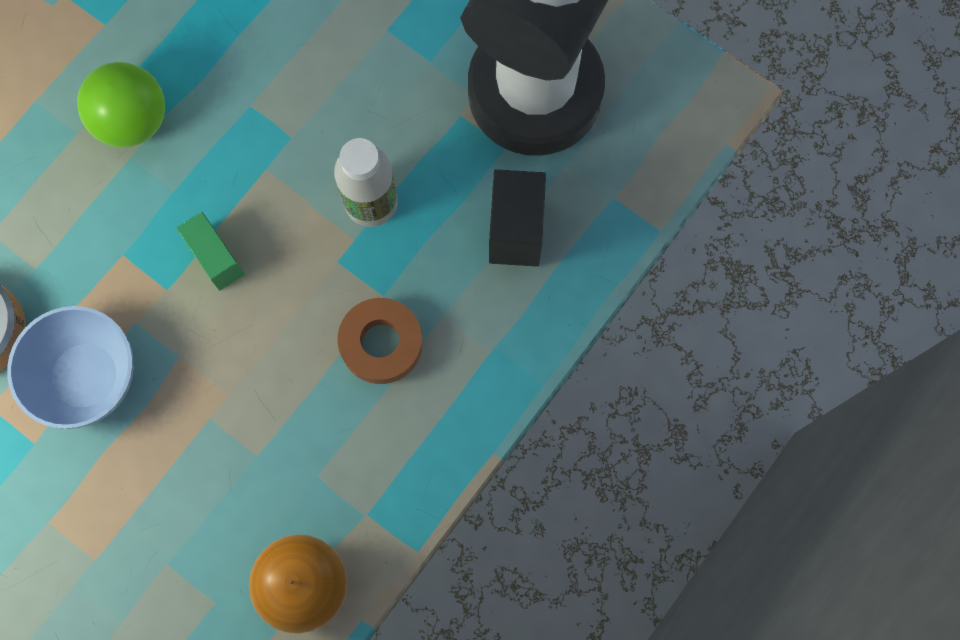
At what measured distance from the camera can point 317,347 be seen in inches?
41.26

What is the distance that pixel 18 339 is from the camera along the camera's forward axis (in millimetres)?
1008

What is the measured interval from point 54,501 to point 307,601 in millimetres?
239

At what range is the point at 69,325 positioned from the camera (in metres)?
1.033

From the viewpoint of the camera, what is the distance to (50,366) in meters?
1.038

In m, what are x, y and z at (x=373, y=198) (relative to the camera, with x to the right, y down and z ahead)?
(-0.085, -0.097, 1.007)

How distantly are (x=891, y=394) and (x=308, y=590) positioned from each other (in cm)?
75.9

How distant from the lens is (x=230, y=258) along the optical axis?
1.029 m

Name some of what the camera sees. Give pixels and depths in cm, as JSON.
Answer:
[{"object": "bottle", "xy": [366, 183], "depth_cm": 98.9}]

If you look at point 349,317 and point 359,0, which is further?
point 359,0

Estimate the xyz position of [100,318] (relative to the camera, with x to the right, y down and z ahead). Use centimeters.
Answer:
(-30.7, -0.1, 102.0)

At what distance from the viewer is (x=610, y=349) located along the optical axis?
201.7 cm

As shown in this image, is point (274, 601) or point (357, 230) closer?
point (274, 601)

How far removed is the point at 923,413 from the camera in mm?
1174

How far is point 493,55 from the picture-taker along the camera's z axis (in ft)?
3.104

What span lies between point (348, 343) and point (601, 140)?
28.2 centimetres

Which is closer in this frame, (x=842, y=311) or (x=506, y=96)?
(x=506, y=96)

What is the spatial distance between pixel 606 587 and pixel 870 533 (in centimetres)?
92.8
